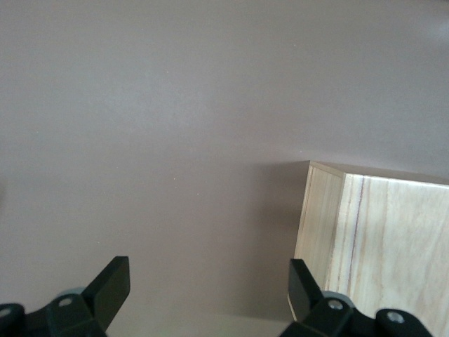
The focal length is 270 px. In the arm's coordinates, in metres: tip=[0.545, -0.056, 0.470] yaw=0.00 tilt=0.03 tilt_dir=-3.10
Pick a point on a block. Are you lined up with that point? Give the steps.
Block: pixel (373, 241)
Going straight down, the gripper lands at: (229, 179)
Gap right in the picture ~ 0.233 m
Gap up in the picture ~ -0.078 m
Picture right, in the arm's axes = (cos(yaw), sin(yaw)) = (cos(0.00), sin(0.00)) = (1.000, 0.000)
Picture up, in the arm's axes = (-sin(yaw), cos(yaw)) = (0.000, 1.000)
Move = gap right * picture right + gap up * picture up = 0.233 * (1.000, 0.000) + (-0.078) * (0.000, 1.000) = (0.233, -0.078) m
New position = tip + move = (0.545, -0.056) + (0.233, -0.078) = (0.778, -0.134) m
Length of the move = sqrt(0.233**2 + (-0.078)**2) = 0.246 m
Lined up (within 0.02 m)? 0.246 >= 0.02, so no
